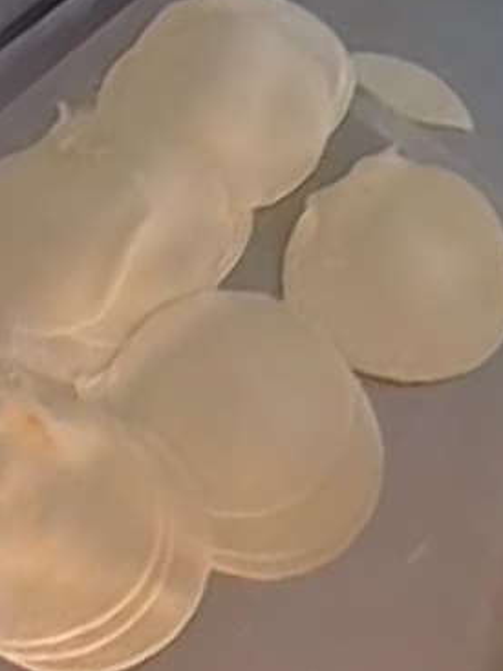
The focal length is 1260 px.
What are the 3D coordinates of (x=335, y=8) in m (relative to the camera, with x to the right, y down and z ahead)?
(0.039, -0.150, 0.567)

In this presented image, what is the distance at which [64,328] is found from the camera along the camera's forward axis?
471 mm

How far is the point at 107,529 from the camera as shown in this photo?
0.446 m

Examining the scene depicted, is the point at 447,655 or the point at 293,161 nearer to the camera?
the point at 447,655

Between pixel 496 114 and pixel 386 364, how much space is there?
0.441ft

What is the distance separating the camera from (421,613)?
1.479ft

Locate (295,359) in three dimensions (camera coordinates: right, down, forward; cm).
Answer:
(1.6, 0.9, 48.0)

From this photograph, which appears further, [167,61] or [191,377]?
[167,61]

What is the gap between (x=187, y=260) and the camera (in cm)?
48.9

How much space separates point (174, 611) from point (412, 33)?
0.910 ft

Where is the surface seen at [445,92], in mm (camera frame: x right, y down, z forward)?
(84, -105, 538)

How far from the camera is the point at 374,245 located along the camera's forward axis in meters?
0.501

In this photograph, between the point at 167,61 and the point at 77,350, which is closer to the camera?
the point at 77,350

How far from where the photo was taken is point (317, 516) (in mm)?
461

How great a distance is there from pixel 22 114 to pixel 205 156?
0.270ft

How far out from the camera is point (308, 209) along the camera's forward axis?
507 mm

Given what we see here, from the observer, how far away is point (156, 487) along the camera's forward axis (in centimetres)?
45.4

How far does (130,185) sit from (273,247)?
6.2cm

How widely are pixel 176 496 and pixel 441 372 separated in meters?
0.113

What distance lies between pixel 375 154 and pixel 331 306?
2.94 inches

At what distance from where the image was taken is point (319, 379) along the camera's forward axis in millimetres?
478
